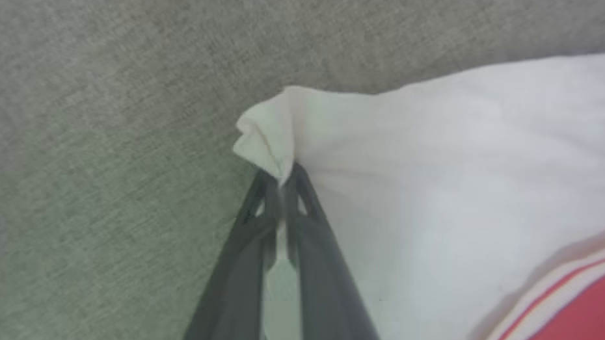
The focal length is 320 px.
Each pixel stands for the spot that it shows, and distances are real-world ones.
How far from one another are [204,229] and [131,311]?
3.5cm

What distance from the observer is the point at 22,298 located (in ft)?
0.299

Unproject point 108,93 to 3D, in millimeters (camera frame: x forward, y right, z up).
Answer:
(79, -49, 19)

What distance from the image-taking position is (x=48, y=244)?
0.285 feet

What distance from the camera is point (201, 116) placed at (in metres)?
0.086

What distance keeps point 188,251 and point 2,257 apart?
0.053m

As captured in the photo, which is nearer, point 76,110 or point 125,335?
point 76,110

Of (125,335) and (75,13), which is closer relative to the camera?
(75,13)

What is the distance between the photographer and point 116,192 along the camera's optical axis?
0.275ft

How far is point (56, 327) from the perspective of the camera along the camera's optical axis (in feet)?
0.313

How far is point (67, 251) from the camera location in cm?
8.8

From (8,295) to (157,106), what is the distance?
0.240 feet

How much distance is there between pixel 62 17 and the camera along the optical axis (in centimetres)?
7.3

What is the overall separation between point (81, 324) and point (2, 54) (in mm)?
79

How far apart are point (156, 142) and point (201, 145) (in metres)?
0.011

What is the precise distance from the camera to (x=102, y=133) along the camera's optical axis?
80mm

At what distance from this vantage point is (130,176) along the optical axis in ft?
0.273

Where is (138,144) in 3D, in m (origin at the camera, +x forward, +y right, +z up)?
(0.082, -0.043, 0.007)

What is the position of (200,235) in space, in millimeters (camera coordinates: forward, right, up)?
(91, -29, -19)

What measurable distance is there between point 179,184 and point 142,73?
0.031 meters
